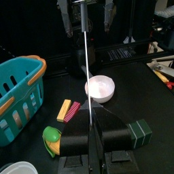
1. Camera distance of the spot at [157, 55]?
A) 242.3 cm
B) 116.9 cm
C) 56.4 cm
C
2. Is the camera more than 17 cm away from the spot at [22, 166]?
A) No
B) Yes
B
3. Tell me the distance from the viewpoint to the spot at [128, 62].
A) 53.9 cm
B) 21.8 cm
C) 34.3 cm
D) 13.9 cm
A
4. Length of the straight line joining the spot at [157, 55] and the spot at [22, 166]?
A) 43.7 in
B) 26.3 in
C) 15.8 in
B
